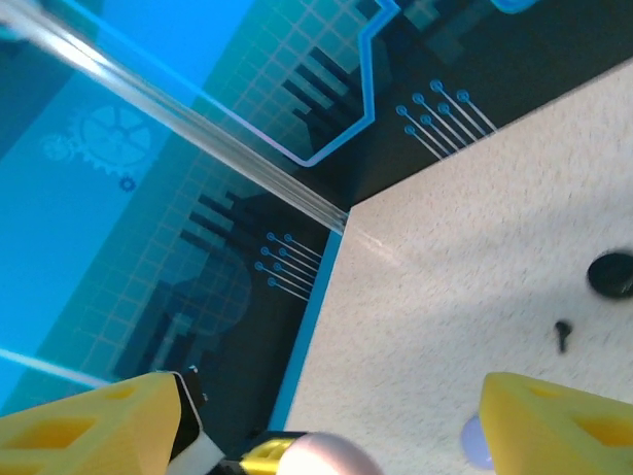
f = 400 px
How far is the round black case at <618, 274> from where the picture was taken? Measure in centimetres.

35.9cm.

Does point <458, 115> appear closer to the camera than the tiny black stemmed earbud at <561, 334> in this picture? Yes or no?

No

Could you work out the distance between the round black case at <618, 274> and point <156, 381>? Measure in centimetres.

Roughly 41.3cm.

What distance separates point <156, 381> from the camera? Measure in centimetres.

The depth is 8.5cm.

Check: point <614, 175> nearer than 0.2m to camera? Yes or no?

No

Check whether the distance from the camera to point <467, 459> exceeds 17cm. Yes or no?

Yes

